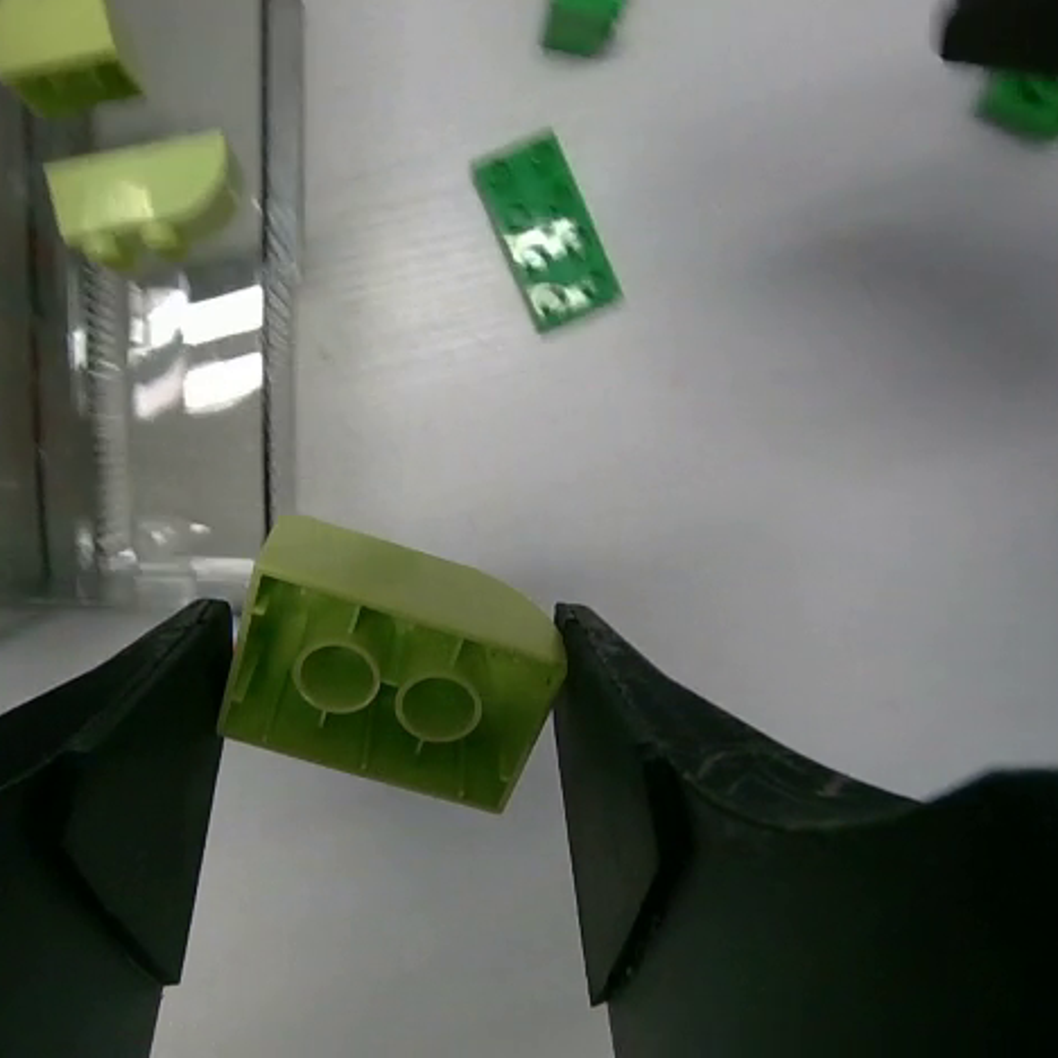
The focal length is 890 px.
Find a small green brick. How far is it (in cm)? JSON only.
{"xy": [539, 215], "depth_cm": 31.3}
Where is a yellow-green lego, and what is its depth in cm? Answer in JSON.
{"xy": [50, 39], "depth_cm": 22.7}
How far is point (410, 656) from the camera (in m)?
0.132
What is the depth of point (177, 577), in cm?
33.1
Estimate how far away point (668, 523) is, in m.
0.331
